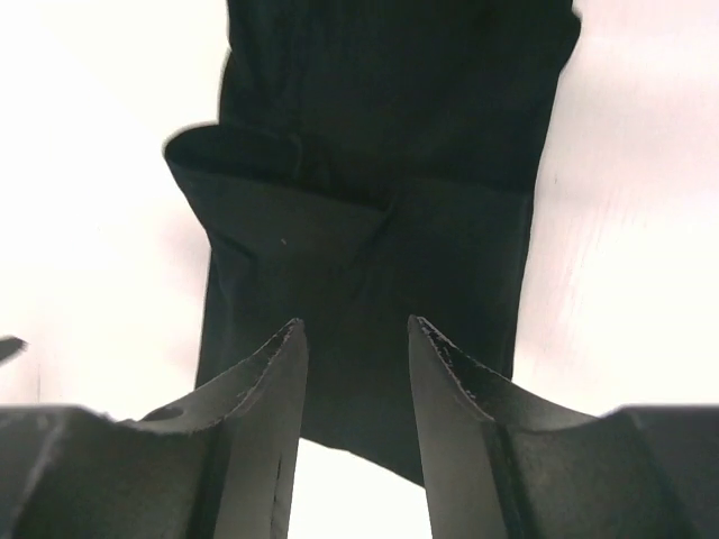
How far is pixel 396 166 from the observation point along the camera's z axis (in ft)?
0.965

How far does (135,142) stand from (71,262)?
0.156 meters

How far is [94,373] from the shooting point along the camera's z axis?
18.17 inches

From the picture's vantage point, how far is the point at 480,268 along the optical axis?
0.908 feet

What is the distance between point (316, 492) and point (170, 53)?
0.392 metres

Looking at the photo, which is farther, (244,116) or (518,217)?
(244,116)

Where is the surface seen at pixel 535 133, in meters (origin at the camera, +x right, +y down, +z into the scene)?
(0.103, -0.085, 0.258)

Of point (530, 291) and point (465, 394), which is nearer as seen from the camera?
point (465, 394)

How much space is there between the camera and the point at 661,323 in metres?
0.252

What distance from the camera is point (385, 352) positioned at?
30.9 centimetres

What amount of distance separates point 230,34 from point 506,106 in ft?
0.712

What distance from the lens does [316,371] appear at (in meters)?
0.333

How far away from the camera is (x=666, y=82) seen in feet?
0.780

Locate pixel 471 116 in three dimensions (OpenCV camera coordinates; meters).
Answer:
(0.069, -0.100, 0.273)

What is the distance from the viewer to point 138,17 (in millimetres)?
381

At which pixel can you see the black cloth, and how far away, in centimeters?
(371, 225), 28.7 centimeters

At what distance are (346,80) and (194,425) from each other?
28.3cm

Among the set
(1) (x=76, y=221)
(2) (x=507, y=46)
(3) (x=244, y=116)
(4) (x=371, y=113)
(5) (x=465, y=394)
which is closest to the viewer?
(5) (x=465, y=394)
